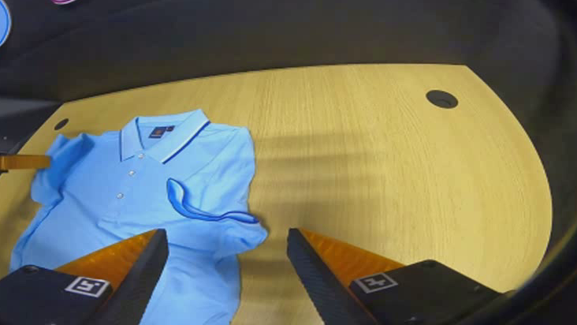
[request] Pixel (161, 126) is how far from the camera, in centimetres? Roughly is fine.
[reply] It's roughly 41 cm from the lens.
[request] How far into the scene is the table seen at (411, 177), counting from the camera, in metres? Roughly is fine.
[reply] It's about 0.31 m away.
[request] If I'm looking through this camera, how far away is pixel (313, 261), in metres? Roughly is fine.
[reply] I'd estimate 0.12 m.
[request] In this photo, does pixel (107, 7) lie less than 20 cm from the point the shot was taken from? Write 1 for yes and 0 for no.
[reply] 0
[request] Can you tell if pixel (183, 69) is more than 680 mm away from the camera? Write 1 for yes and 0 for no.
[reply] 0
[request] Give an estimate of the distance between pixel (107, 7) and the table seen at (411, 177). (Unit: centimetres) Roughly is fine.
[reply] roughly 60 cm
